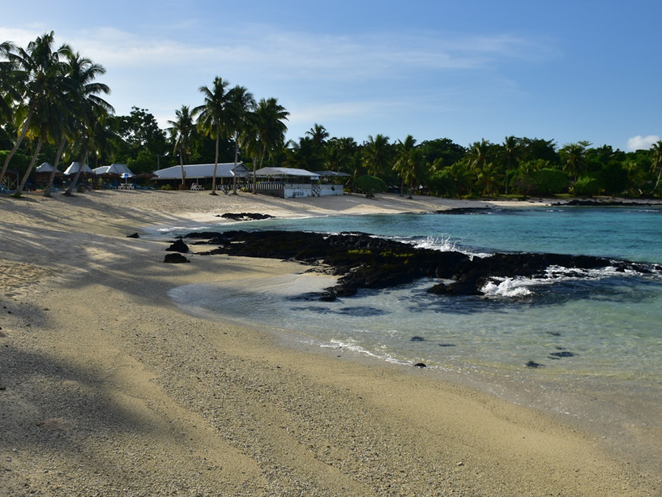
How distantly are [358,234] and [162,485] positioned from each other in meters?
27.4

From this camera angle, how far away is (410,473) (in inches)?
218

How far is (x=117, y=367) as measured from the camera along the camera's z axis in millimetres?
7715

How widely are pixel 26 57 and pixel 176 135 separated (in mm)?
33324

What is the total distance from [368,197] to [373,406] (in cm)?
6734

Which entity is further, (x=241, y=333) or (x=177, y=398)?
(x=241, y=333)

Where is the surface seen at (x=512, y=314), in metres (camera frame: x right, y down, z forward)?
(4.70, 1.70, 14.34)

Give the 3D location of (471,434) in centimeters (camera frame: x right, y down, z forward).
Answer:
(167, 224, 661)

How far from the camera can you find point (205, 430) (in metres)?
5.99

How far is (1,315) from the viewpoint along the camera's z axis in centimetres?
945

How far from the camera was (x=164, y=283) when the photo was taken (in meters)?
16.1

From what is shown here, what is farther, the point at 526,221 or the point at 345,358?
the point at 526,221

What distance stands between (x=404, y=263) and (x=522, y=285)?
434 cm

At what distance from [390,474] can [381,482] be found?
189 mm

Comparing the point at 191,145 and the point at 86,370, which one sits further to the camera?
the point at 191,145

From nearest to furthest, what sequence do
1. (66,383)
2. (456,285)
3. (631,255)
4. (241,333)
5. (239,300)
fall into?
(66,383) → (241,333) → (239,300) → (456,285) → (631,255)

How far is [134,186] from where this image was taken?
66944 mm

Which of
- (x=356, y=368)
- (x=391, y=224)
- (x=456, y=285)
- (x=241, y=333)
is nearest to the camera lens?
(x=356, y=368)

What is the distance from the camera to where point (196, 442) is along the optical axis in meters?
5.69

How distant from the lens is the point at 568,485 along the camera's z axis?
5.59 meters

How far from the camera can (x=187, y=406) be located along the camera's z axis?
21.7ft

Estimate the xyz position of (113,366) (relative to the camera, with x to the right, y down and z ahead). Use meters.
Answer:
(-3.24, 1.76, 7.72)

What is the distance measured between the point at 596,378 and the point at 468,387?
253 cm
